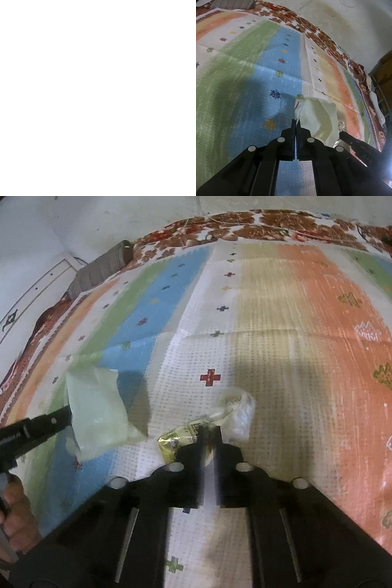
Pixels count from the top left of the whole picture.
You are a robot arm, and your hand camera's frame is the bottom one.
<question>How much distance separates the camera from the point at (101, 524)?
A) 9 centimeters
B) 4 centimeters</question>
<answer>B)</answer>
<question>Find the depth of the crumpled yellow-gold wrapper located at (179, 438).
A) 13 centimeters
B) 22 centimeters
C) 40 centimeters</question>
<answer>A)</answer>
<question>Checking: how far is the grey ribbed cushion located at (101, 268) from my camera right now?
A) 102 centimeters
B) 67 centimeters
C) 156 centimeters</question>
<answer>B)</answer>
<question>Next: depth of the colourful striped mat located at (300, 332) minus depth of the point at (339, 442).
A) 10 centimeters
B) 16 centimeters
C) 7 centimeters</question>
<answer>C)</answer>
